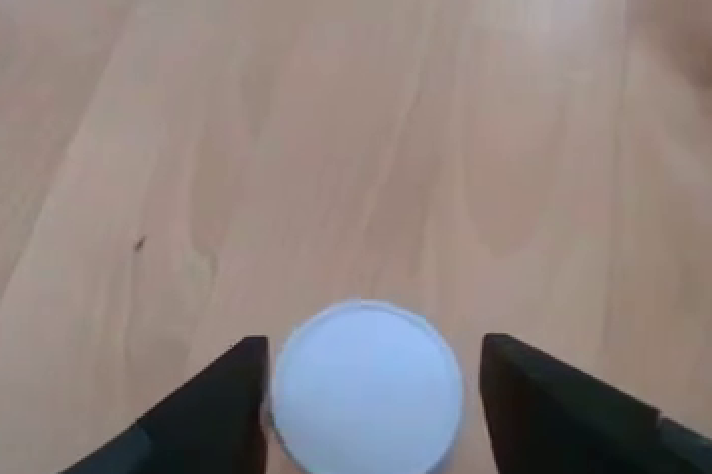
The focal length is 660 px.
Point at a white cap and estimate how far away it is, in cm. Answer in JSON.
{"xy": [366, 388], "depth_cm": 8.9}
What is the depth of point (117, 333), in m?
0.16
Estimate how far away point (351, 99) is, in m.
0.18
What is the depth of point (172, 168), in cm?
17.3
